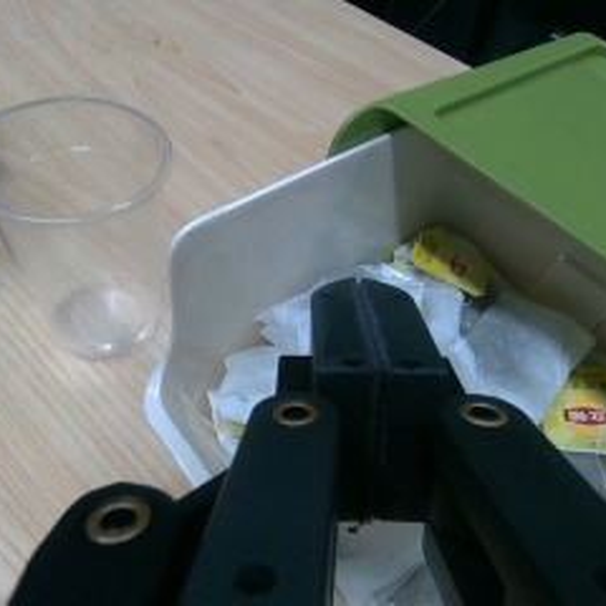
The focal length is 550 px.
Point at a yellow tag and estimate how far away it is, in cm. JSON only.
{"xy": [587, 425], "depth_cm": 18.0}
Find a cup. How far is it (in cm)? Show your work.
Location: (64, 162)
Edge pixels: (27, 103), (158, 313)
Size in pixels = √((158 − 27)² + (313 − 103)²) = 248 px
Real size ≈ 9.6 cm
Depth = focal length × real size ÷ size in pixels = 550 × 9.6 ÷ 248 = 21.3 cm
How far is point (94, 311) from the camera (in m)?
0.212
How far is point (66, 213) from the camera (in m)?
0.236
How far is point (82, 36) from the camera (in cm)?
42.6
